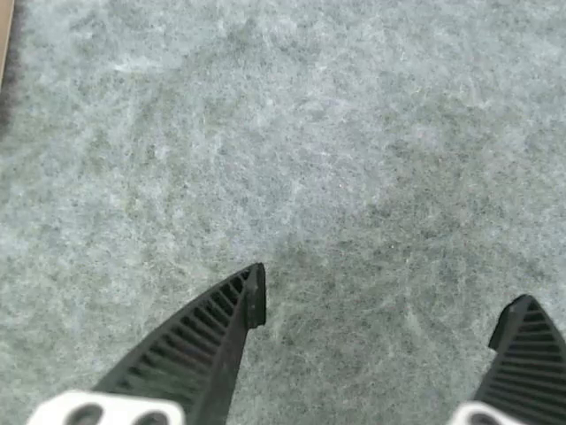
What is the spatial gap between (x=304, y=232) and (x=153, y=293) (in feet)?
0.19

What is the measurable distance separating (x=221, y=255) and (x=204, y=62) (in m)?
0.08

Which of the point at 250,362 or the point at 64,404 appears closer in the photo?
the point at 64,404

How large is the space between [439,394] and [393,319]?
0.101ft

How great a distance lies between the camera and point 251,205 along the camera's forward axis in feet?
0.50

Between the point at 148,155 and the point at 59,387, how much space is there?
3.37 inches

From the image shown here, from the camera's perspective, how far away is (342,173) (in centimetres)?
16.0

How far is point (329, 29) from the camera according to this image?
17.3 centimetres

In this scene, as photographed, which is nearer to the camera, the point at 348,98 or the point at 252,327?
the point at 252,327

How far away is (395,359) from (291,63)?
0.408 feet

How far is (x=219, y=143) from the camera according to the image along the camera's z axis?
0.16 m

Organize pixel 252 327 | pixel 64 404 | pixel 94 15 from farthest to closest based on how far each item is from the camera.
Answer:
pixel 94 15 > pixel 252 327 > pixel 64 404

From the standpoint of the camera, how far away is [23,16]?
6.28 inches

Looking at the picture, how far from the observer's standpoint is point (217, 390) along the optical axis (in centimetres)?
8.7

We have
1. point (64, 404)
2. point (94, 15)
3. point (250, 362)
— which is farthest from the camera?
point (94, 15)

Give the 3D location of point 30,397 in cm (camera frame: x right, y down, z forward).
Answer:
(-8.7, 6.1, 13.2)

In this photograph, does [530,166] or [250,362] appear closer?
[250,362]

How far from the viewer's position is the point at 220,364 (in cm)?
9.0

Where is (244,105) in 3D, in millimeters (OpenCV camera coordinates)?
(-19, -43, 162)

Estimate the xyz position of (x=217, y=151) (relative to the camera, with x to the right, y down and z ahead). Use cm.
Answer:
(-2.9, -2.4, 15.6)

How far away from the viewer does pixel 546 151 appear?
17.2 centimetres

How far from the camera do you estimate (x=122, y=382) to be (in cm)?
8.0

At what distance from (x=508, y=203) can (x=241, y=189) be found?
0.358 feet
